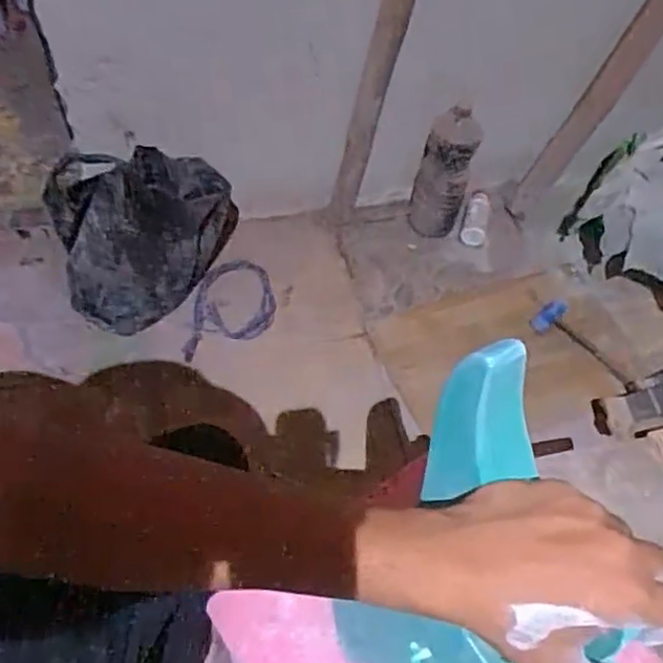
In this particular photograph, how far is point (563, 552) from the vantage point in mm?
357

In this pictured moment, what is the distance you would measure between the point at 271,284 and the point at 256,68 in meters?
0.396

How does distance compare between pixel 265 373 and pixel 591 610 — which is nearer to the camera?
pixel 591 610

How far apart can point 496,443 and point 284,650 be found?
1.259ft

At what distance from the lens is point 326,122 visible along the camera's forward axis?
4.397 feet

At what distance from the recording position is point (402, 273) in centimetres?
146.7

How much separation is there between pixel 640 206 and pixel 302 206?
65.0cm

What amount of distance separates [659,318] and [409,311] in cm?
50.1

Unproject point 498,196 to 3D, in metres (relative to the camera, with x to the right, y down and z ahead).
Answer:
(0.373, -0.301, 1.582)

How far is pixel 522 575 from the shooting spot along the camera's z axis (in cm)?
35.3

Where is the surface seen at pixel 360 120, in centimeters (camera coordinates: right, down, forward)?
(5.5, -40.3, 134.9)

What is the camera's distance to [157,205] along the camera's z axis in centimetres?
111.5

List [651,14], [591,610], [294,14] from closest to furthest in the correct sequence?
[591,610]
[294,14]
[651,14]

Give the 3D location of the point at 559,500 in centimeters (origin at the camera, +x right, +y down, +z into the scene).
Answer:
(12.1, 9.0, 37.6)

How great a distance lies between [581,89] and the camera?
1345 mm

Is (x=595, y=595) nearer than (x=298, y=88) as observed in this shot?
Yes

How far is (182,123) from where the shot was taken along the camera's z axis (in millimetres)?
1289

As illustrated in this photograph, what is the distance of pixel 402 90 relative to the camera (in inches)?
51.18

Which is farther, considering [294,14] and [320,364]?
[320,364]

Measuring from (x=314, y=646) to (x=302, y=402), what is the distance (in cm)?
67.7

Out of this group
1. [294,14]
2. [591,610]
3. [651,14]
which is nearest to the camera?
[591,610]

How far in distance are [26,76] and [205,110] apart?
608mm

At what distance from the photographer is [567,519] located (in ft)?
1.206
